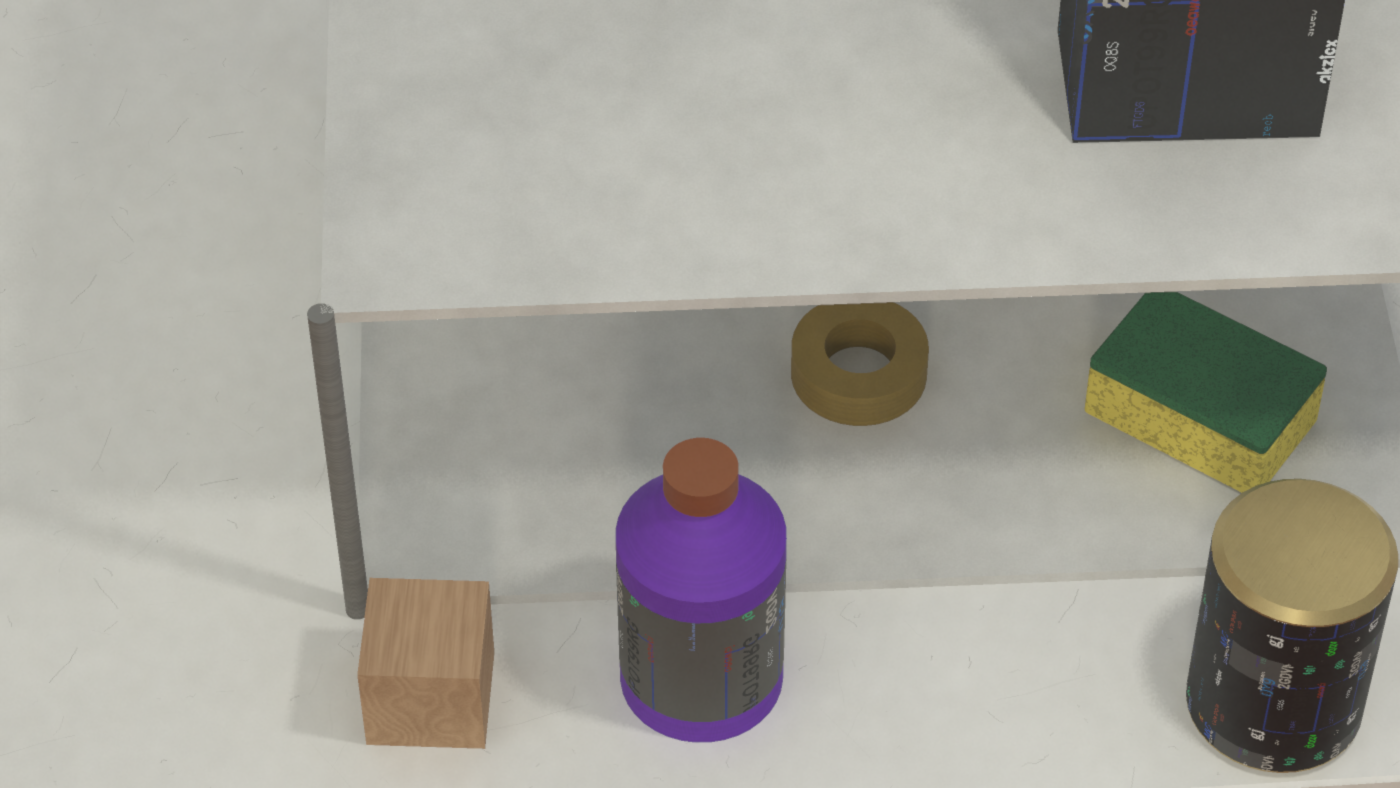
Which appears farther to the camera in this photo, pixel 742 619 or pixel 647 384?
pixel 647 384

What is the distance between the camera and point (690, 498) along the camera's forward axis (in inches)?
55.31

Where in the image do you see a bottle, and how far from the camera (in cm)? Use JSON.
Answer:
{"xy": [701, 597], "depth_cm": 142.3}

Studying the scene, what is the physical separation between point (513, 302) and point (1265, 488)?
31.2 centimetres

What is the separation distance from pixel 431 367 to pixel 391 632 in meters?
0.186

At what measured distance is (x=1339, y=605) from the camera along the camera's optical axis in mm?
1405

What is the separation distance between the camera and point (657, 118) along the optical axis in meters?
1.464

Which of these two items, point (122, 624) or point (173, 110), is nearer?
point (122, 624)

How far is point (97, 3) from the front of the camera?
1786 mm

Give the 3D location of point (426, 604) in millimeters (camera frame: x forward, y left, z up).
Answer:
(1482, 113, -87)

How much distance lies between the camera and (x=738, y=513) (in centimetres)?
142.3

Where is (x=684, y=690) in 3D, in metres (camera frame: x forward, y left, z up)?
(1.470, 0.006, -0.121)

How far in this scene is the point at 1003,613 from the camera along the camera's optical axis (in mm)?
1540

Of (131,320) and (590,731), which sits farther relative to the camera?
(131,320)

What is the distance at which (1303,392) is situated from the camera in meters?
1.563

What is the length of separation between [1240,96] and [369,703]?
1.415 ft

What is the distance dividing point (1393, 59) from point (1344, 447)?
194 millimetres

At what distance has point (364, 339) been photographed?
163.4 cm
